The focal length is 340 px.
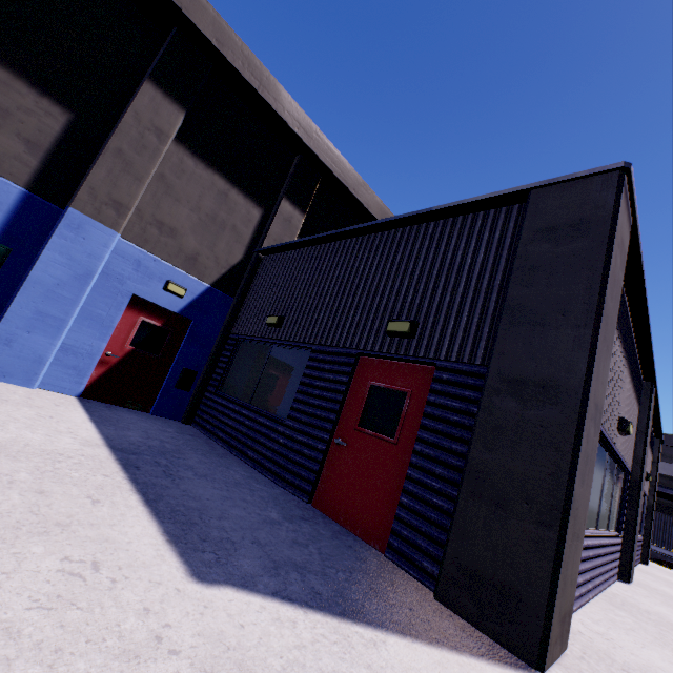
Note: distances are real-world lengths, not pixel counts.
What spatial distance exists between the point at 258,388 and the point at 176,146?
6.17 m

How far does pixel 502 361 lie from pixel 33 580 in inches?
167

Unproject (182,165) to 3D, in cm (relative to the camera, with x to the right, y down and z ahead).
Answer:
(-378, -420, 827)

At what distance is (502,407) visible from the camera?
144 inches

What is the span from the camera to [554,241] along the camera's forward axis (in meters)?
3.99

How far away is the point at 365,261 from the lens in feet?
21.5

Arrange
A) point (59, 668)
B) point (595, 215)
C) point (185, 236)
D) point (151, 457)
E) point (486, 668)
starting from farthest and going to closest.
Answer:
point (185, 236), point (151, 457), point (595, 215), point (486, 668), point (59, 668)

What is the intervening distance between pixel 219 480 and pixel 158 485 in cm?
113

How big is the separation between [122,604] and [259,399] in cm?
540

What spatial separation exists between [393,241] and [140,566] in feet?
18.6

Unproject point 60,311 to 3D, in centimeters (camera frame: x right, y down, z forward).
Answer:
(-549, -49, 670)

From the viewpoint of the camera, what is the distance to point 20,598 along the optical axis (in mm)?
1728

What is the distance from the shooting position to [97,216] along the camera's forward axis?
276 inches

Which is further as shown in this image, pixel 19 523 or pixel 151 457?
pixel 151 457

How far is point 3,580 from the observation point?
1.80 m

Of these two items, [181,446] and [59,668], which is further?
[181,446]

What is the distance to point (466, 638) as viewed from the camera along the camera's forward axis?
2881 millimetres

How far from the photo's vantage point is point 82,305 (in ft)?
23.3

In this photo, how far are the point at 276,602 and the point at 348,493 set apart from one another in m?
2.51

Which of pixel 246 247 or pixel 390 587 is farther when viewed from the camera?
pixel 246 247

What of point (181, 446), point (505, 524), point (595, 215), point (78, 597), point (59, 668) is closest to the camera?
point (59, 668)

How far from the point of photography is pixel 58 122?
687 cm

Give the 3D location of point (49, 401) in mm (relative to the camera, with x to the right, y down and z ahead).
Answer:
(-5126, 1157, 6020)
